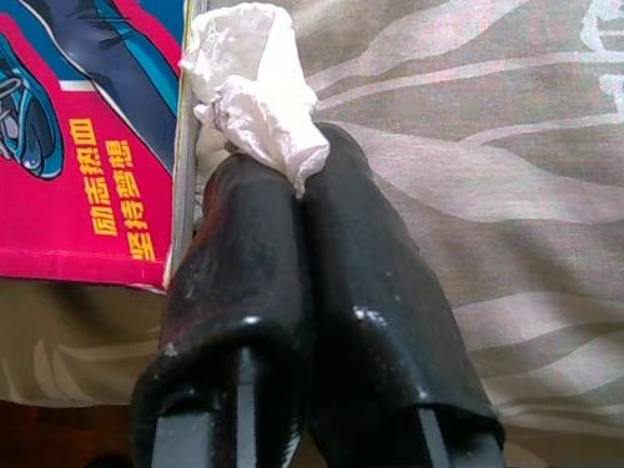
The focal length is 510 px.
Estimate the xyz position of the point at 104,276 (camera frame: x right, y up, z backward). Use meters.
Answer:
(-0.047, -0.010, -0.111)

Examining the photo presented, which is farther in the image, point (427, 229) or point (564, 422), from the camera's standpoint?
point (564, 422)

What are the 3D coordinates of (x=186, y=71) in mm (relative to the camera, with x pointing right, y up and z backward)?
(-28, 36, -109)

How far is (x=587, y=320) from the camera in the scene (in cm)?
13.2

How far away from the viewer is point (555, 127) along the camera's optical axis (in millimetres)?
121

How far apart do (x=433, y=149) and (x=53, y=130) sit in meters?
0.089

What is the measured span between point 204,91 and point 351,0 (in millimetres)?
42

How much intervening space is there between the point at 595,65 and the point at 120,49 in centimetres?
11.0

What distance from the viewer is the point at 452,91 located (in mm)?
121

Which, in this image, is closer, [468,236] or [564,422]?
[468,236]

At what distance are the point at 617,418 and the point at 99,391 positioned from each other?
5.79 inches

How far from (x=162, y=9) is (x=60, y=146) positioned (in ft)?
0.129

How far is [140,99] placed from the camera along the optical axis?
110 millimetres

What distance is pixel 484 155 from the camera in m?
0.122

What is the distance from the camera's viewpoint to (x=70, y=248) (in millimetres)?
112

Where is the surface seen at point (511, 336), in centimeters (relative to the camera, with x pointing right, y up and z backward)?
(5.1, -2.6, -13.5)

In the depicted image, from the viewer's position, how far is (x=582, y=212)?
0.403 ft

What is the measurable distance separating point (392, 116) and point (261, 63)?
33 mm

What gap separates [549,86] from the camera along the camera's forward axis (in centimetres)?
12.1

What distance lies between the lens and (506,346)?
5.34 inches
